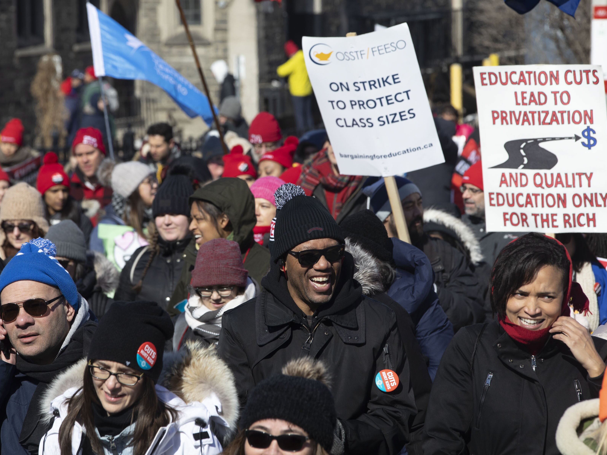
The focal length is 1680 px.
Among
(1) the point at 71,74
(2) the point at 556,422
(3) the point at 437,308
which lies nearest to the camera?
(2) the point at 556,422

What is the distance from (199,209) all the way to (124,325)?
382 centimetres

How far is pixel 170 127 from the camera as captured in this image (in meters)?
18.3

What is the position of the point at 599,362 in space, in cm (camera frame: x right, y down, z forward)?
(108, 49, 614)

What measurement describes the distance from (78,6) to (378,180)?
37859mm

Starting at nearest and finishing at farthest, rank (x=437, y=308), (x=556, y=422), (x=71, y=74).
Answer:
(x=556, y=422) → (x=437, y=308) → (x=71, y=74)

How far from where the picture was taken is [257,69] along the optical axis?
4900 centimetres

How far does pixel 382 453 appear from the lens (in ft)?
20.8

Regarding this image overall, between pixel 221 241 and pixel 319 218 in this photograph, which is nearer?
pixel 319 218

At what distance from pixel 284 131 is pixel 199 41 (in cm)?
1979

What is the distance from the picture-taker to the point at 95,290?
33.4 ft

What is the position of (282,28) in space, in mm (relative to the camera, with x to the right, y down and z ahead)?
(-642, -6143, 52001)

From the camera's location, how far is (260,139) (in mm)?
18766

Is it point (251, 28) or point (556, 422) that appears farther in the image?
point (251, 28)

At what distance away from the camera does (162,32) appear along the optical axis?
52.1 m

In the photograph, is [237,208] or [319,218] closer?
[319,218]

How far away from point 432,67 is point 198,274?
44205mm

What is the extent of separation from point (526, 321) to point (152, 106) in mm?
45177

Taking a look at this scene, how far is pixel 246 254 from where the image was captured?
32.5ft

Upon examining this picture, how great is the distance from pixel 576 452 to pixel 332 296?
2.17m

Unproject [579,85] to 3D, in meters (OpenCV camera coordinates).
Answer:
(1.57, -0.81, 9.58)

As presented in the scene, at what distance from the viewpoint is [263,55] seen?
164 feet

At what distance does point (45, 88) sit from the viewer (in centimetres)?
3616
